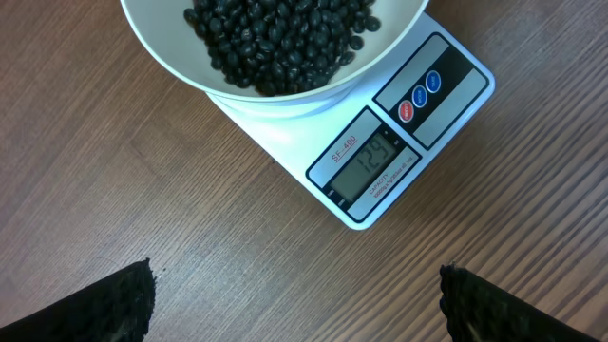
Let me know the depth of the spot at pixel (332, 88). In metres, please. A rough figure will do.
Its depth is about 0.15 metres.
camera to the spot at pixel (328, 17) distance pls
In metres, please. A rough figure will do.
The depth is 0.20 metres.
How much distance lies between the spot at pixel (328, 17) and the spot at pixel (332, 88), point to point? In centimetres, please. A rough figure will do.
Around 8 centimetres.
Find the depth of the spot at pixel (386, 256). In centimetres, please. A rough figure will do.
It's roughly 24 centimetres from the lens.
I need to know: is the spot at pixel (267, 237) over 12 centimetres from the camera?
yep
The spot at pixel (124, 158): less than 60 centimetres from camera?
yep
